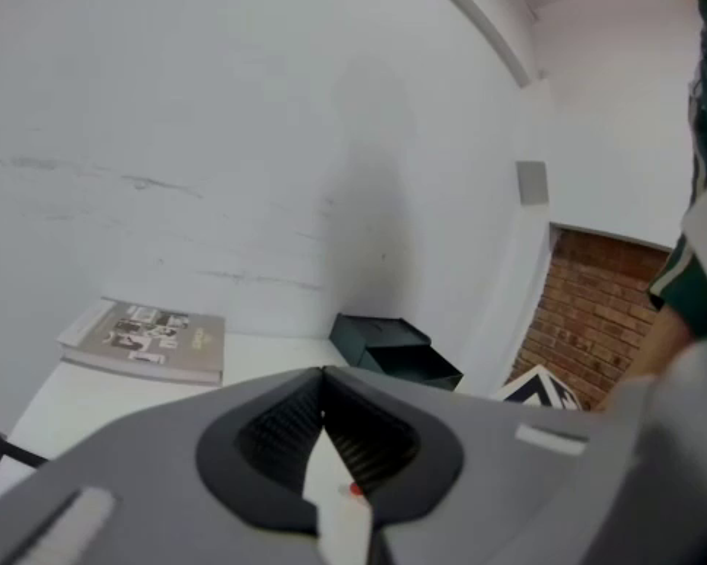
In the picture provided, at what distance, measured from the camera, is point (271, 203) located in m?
0.407

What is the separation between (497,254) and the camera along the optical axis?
983mm

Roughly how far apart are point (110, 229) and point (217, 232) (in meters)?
0.218

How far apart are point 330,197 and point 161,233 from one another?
0.363m

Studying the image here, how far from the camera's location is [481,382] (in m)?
1.051

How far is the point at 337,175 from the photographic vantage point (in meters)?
0.464

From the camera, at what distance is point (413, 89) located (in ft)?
1.624

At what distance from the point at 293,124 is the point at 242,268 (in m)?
0.325

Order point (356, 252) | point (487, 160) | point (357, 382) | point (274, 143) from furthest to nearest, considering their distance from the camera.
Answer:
1. point (487, 160)
2. point (356, 252)
3. point (274, 143)
4. point (357, 382)

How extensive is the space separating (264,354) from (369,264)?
342mm

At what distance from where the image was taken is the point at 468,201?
749 millimetres

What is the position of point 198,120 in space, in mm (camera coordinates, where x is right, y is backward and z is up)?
(-275, -279, 302)

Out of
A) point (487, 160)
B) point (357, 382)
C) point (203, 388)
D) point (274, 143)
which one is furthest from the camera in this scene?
point (487, 160)

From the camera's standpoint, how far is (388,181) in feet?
1.771

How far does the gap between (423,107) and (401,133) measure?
0.137 meters

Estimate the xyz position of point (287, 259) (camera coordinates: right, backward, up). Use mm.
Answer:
(-143, -464, 49)

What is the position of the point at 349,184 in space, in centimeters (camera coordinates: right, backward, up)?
(-0.5, -48.5, 22.9)

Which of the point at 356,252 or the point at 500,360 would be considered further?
the point at 500,360

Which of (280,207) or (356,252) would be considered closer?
(280,207)

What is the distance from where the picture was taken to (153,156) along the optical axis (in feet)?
0.844

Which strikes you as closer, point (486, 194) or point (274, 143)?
point (274, 143)

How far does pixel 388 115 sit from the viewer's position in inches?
18.97

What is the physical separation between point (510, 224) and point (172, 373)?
136.0 cm
